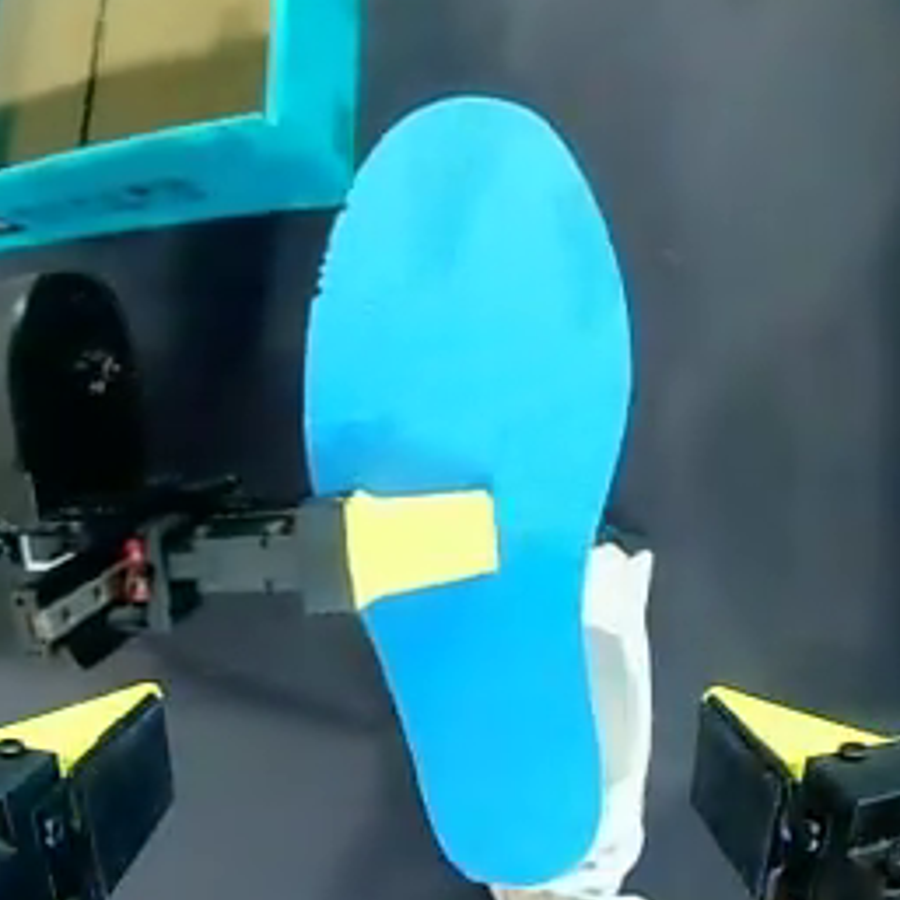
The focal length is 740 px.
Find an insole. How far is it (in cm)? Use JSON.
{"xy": [471, 348], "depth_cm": 19.4}
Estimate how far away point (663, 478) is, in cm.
43.4
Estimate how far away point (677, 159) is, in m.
0.423
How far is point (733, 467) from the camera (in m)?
0.426
